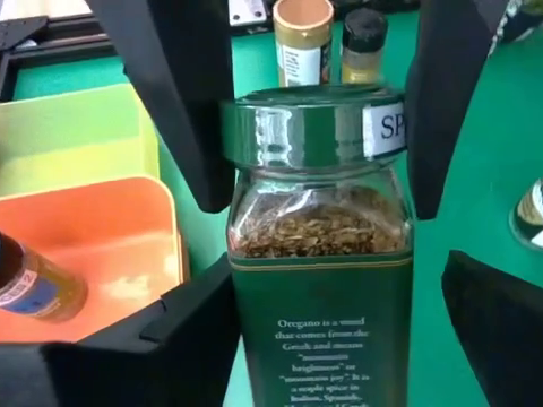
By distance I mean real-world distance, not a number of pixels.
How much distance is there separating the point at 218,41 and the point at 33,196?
27.8cm

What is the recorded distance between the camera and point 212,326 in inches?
3.07

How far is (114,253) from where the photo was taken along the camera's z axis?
1.191ft

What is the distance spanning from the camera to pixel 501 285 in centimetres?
7.4

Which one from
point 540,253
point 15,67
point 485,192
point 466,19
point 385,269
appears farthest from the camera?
point 15,67

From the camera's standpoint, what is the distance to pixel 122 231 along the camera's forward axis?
0.361 m

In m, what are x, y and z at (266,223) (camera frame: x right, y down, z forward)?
(-0.001, 0.004, 0.078)

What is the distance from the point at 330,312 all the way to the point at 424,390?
26.2 centimetres

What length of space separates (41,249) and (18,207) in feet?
0.204

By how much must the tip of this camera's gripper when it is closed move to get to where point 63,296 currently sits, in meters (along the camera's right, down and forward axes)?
(-0.190, 0.056, 0.207)

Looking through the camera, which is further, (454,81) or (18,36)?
(18,36)

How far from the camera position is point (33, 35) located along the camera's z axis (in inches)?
20.17

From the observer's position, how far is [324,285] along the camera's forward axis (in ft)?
0.260

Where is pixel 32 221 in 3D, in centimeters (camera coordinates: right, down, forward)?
(-20.1, 1.5, 33.0)

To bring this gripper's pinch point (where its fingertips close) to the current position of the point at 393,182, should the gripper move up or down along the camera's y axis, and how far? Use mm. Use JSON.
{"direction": "up", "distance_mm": 25}

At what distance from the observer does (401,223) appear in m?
0.075

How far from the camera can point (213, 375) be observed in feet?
0.259

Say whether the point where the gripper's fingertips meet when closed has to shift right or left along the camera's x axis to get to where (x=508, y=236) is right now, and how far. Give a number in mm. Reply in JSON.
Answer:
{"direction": "right", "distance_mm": 211}

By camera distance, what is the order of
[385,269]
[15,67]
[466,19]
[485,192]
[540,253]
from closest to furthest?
[466,19] < [385,269] < [540,253] < [485,192] < [15,67]

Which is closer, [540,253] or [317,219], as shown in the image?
[317,219]

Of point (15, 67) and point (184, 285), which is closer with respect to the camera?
point (184, 285)

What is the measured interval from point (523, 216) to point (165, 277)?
334mm

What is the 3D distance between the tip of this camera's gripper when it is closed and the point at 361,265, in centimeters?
3.2

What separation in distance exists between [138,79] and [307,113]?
0.036 m

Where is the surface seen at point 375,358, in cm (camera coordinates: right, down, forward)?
(2.4, 3.6, 8.3)

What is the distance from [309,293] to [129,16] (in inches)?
2.60

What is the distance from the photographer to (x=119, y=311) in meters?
0.336
